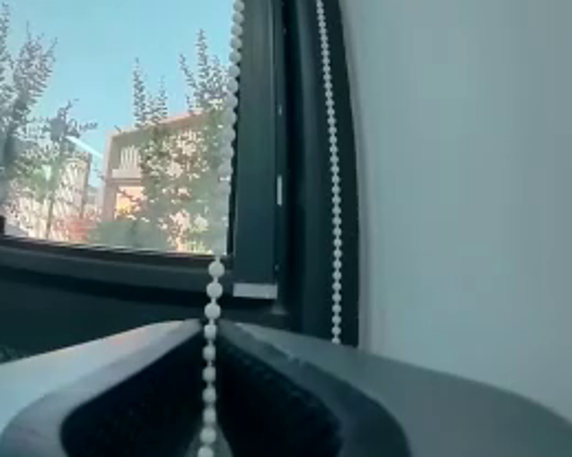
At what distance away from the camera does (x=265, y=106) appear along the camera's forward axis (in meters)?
0.255

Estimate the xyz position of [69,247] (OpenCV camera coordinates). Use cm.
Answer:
(-18.7, 2.3, 25.5)

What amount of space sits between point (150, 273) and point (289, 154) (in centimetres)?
14.3

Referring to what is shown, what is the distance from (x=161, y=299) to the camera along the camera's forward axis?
248 mm

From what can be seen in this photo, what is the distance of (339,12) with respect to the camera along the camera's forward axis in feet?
0.753

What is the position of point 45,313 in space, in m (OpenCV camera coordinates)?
(-0.200, 0.081, 0.239)

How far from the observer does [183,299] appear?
0.813 feet

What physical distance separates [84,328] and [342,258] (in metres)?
0.210

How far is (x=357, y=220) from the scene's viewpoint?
21.7 centimetres

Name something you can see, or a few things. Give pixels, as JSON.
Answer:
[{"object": "window", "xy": [67, 82]}]

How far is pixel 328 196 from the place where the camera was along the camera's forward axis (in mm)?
213

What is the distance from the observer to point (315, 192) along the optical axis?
215mm

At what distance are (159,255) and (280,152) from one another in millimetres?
131

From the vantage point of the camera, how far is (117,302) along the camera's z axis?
9.71 inches
